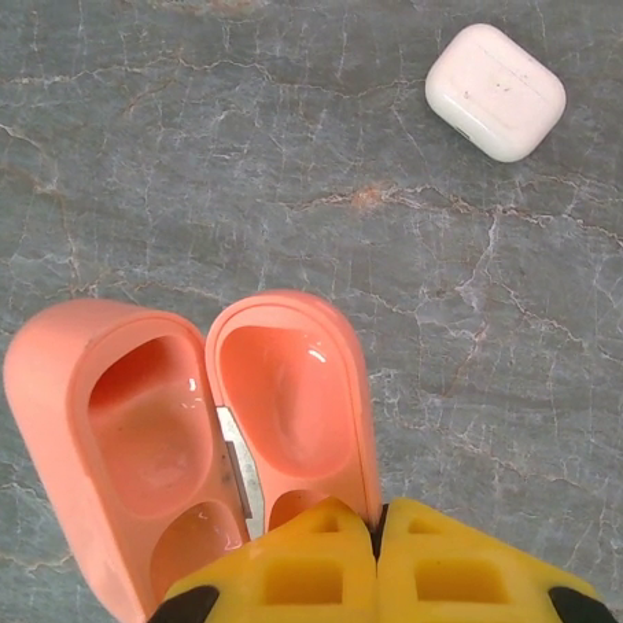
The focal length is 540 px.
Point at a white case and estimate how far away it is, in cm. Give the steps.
Location: (490, 89)
Endpoints: (444, 52), (545, 134)
Size in the image = √((545 − 444)² + (134 − 52)²) = 130 px
Physical size ≈ 5.8 cm
Depth = focal length × physical size / size in the image = 540 × 5.8 / 130 = 24.1 cm
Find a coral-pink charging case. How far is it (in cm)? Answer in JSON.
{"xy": [115, 384], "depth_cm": 7.7}
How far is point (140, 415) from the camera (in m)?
0.080
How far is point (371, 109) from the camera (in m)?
0.256
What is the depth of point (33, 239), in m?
0.263
